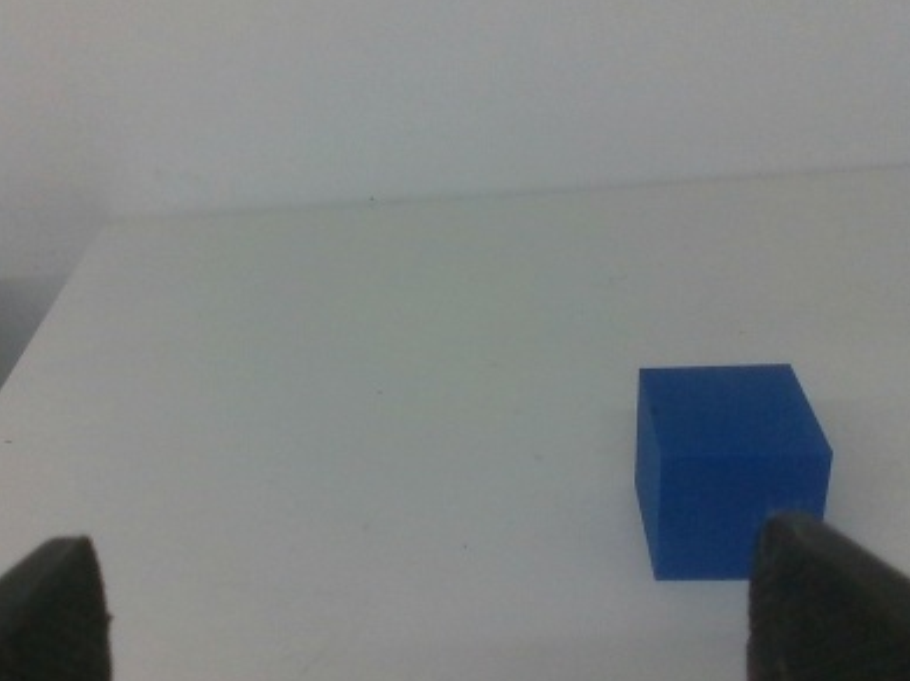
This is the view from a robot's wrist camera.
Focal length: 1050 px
Distance from the jaw tips to the blue cube along the approach axis?
Around 17.5 centimeters.
Does the blue cube sit on the left-hand side of the gripper in this picture?
Nope.
